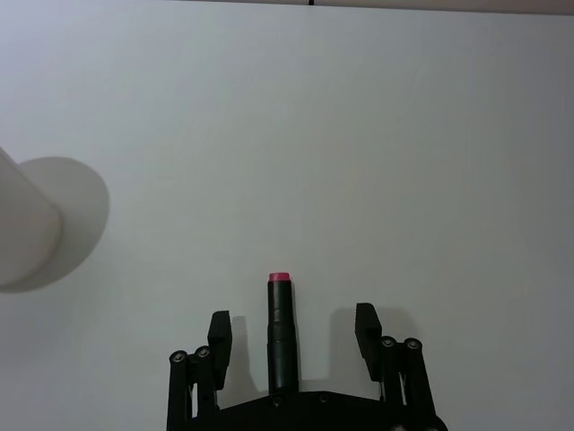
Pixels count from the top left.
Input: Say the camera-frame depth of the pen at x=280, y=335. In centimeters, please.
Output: Around 19.2 cm.
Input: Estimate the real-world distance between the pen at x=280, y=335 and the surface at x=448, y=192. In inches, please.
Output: I get 6.0 in.
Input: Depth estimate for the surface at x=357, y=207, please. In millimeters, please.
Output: Looks like 241 mm.
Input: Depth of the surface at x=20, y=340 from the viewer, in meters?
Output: 0.202 m, roughly.
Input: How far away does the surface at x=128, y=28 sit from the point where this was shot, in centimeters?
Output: That's 31.0 cm.
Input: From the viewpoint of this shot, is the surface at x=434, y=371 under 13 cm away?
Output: No.
